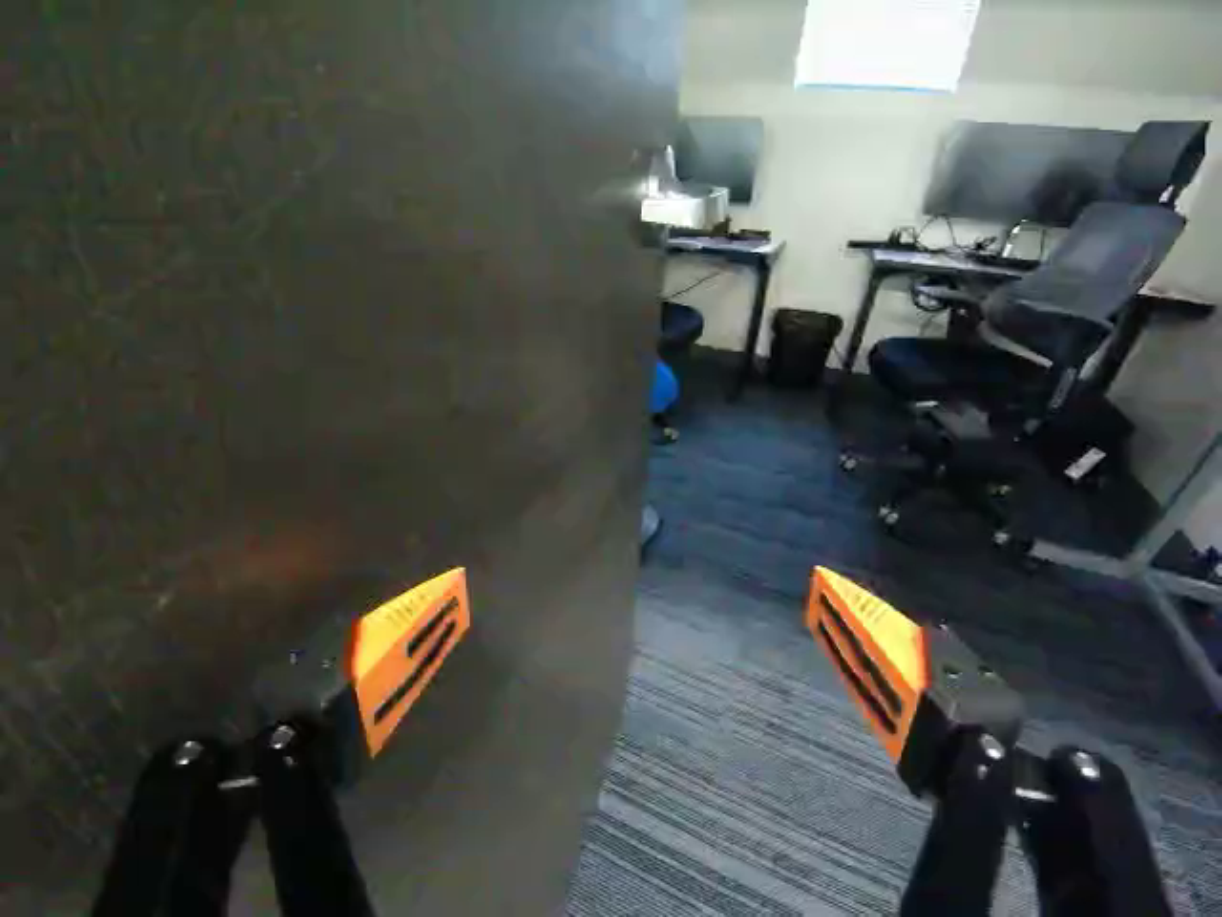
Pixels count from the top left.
In reality, the black bin at (804, 335) is 31 centimetres wide.
Along the camera's viewing axis, the black bin at (804, 335) is 247 centimetres out.
